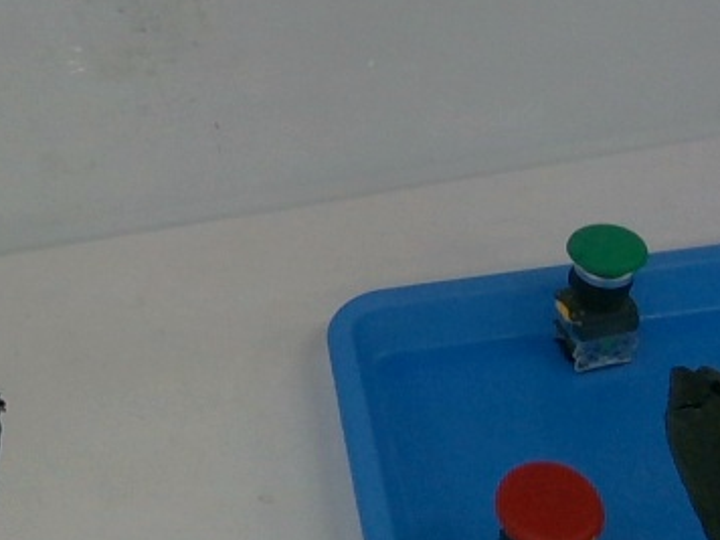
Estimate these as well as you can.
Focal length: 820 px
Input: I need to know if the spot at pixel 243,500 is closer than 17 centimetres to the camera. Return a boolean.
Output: false
